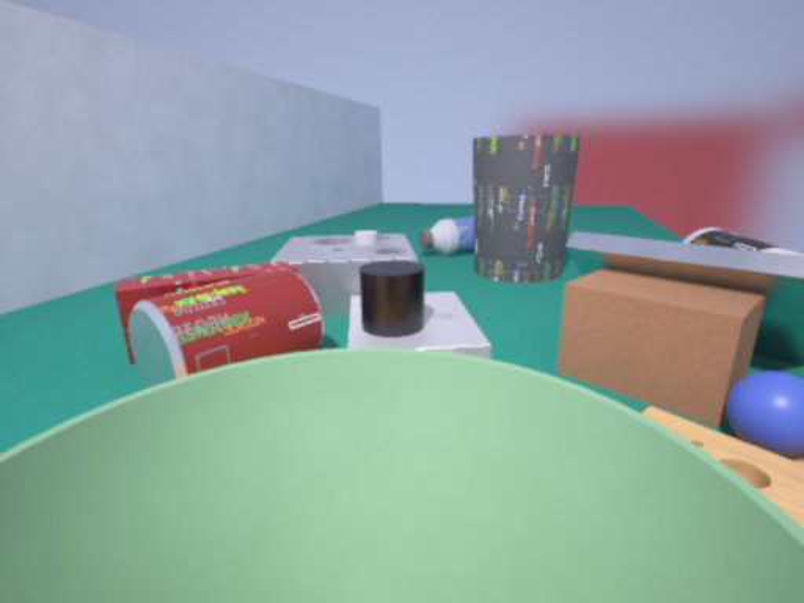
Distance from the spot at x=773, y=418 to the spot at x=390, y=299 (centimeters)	23.2
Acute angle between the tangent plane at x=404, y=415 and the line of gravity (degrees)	23
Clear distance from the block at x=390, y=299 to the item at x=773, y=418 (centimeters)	14.2
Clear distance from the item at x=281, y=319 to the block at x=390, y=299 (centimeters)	2.0
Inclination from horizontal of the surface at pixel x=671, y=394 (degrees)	90
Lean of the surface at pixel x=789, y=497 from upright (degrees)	90
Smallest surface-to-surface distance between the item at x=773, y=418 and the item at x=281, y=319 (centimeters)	25.5
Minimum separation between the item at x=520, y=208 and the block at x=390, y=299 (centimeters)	13.9
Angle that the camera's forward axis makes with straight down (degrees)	72
